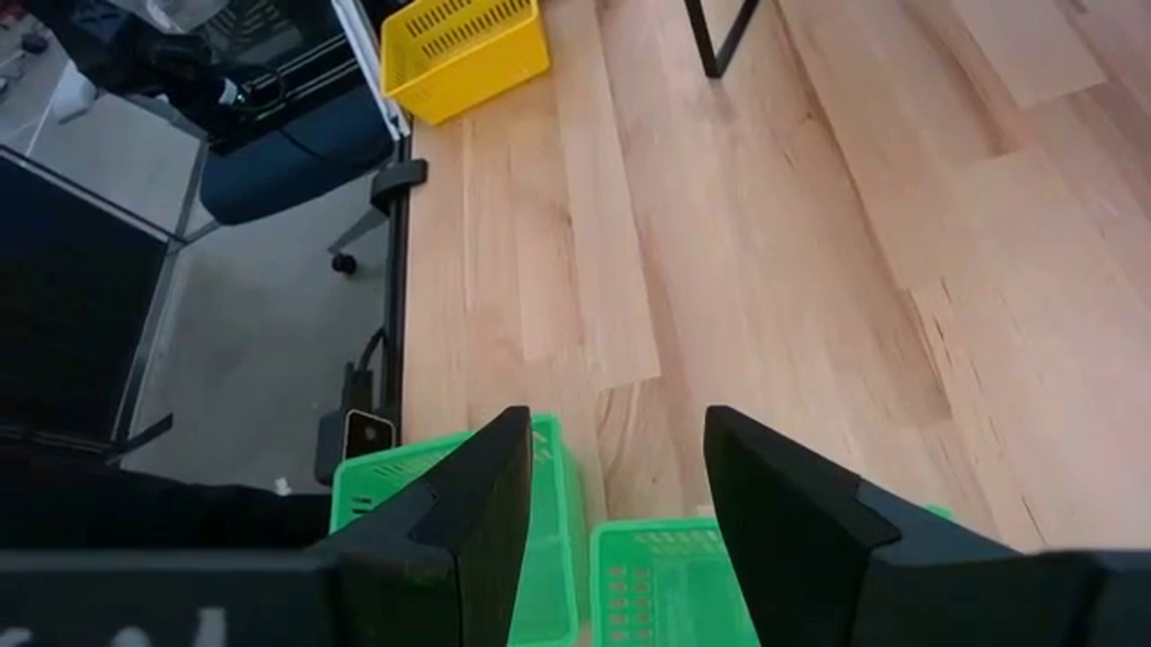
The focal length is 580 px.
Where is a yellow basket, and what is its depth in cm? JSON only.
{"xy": [450, 70], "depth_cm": 48.4}
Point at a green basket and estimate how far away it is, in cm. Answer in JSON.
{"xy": [373, 477], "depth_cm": 35.8}
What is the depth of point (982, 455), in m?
0.27
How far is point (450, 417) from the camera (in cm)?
40.6
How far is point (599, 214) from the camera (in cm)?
42.3
